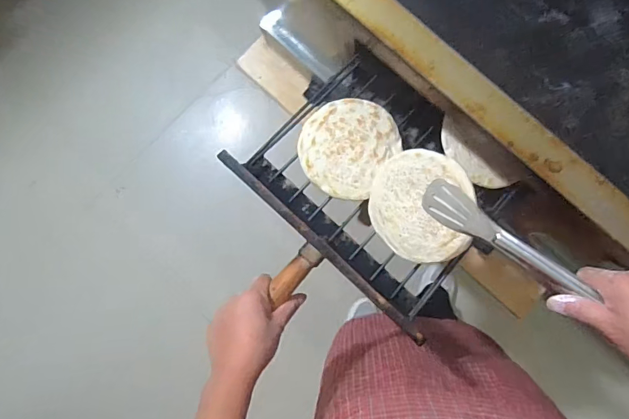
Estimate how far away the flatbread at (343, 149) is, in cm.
51.9
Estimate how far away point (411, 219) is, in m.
0.475
